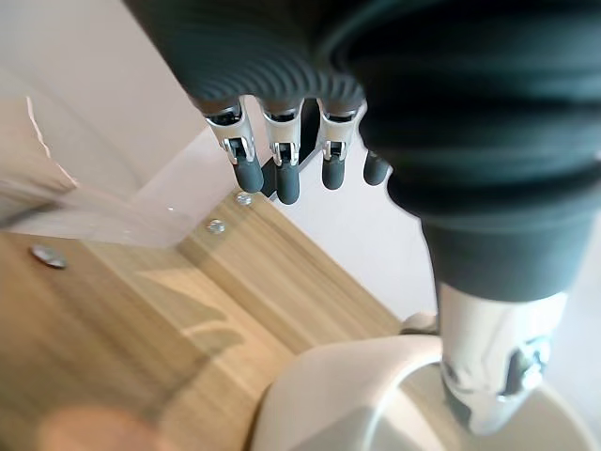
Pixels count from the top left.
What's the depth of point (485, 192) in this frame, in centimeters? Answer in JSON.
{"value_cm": 4.4}
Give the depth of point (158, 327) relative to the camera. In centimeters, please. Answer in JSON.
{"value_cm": 7.9}
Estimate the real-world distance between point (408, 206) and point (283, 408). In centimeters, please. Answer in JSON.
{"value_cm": 6.2}
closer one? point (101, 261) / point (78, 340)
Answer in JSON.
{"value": "point (78, 340)"}
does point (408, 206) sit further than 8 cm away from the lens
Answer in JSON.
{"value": false}
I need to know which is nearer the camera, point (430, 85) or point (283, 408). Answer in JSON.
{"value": "point (430, 85)"}
